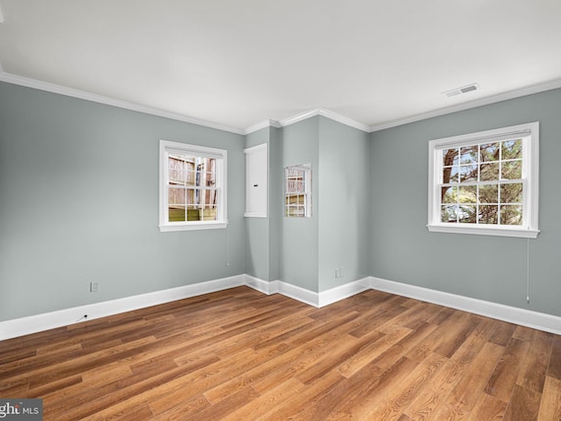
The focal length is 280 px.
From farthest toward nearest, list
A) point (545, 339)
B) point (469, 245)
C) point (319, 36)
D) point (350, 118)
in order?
point (350, 118) → point (469, 245) → point (545, 339) → point (319, 36)

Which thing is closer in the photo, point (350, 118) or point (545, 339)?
point (545, 339)

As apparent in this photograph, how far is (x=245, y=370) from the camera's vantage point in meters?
2.38

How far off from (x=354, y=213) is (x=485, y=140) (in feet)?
6.40

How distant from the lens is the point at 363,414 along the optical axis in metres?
1.85

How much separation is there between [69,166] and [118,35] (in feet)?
5.81

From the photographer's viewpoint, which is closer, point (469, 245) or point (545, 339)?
point (545, 339)

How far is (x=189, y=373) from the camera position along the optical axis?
2.35 meters

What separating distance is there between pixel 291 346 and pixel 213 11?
2891 millimetres

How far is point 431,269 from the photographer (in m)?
3.98

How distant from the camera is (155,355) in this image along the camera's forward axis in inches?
104

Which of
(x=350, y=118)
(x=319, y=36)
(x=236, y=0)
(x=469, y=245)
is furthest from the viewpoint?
(x=350, y=118)

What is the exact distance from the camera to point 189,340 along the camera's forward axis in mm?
2936

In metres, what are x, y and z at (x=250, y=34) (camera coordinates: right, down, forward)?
(-0.23, -1.40, 2.25)

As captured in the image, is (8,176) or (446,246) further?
(446,246)

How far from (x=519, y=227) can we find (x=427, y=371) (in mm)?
2163

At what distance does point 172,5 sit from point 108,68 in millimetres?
1290

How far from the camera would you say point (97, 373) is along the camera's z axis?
2.36 meters

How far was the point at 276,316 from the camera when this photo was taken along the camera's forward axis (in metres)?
3.54

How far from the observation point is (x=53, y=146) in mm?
3245

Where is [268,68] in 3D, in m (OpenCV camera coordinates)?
(-0.11, -1.40, 2.81)

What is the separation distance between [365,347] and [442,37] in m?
2.81

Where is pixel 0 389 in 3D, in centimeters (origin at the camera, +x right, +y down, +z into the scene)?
(-204, 131, 214)
